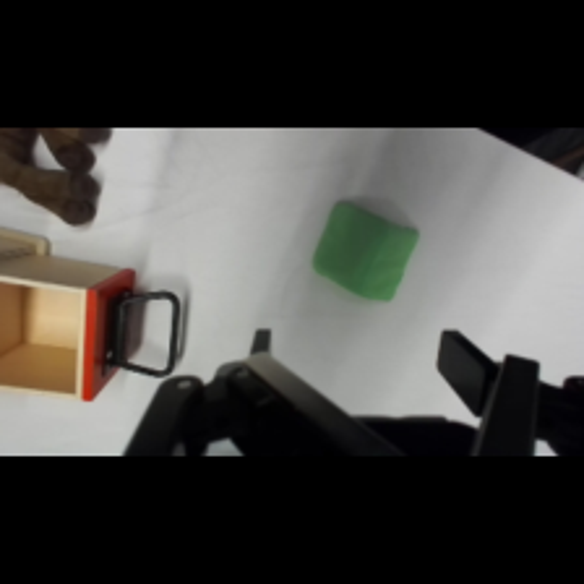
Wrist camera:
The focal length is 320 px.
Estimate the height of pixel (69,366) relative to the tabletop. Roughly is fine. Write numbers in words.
four centimetres

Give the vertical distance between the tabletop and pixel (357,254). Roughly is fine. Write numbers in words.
four centimetres

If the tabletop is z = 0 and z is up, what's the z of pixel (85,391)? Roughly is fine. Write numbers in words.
nine centimetres

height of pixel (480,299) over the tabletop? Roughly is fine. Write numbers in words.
zero centimetres

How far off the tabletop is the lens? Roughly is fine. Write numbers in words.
thirty-five centimetres

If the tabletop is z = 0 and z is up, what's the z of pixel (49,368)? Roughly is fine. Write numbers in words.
five centimetres

